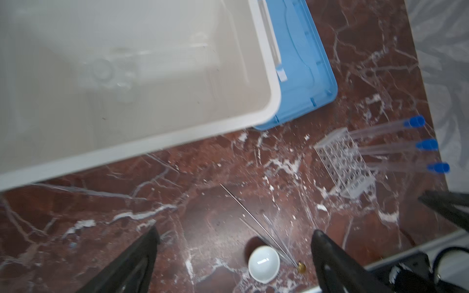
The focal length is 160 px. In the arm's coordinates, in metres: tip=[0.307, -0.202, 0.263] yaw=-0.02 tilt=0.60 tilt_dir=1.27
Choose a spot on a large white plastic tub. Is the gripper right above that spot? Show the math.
Large white plastic tub: at (126, 78)
Going straight down, the gripper lands at: (209, 186)
Error right in the image ≈ -0.168 m
Error up in the image ≈ 0.203 m
Image right, in the arm's axes = (cos(yaw), sin(yaw)) = (cos(-0.02), sin(-0.02)) = (1.000, -0.020)
Image up, in the arm's axes = (-sin(yaw), cos(yaw)) = (0.020, 1.000)
Move = error right × image right + error up × image up = -0.168 × (1.000, -0.020) + 0.203 × (0.020, 1.000) = (-0.164, 0.206) m
Target = tip + move = (0.307, -0.202) + (-0.164, 0.206) = (0.143, 0.004) m
Length of the move = √((-0.164)² + 0.206²) = 0.263 m
Lined up (within 0.02 m)? 0.263 ≥ 0.02, so no
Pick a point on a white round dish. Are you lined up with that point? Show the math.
White round dish: at (264, 259)
Going straight down, the gripper lands at: (209, 186)
Error right in the image ≈ 0.118 m
Error up in the image ≈ -0.146 m
Image right, in the arm's axes = (cos(yaw), sin(yaw)) = (cos(-0.02), sin(-0.02)) = (1.000, -0.020)
Image up, in the arm's axes = (-sin(yaw), cos(yaw)) = (0.020, 1.000)
Move = error right × image right + error up × image up = 0.118 × (1.000, -0.020) + (-0.146) × (0.020, 1.000) = (0.115, -0.148) m
Target = tip + move = (0.307, -0.202) + (0.115, -0.148) = (0.422, -0.350) m
Length of the move = √(0.115² + (-0.148)²) = 0.187 m
Lined up (within 0.02 m)? 0.187 ≥ 0.02, so no
